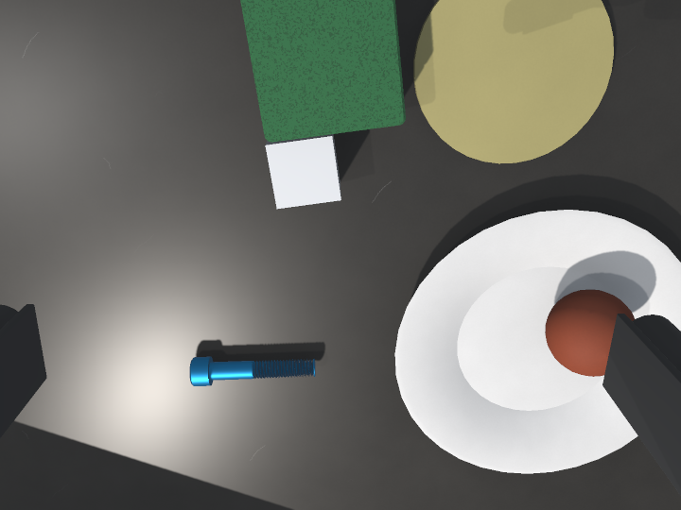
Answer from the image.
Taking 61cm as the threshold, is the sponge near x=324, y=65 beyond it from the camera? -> nope
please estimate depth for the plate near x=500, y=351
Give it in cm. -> 34cm
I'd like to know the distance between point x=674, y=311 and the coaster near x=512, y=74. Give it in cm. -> 15cm
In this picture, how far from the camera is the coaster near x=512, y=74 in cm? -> 28cm
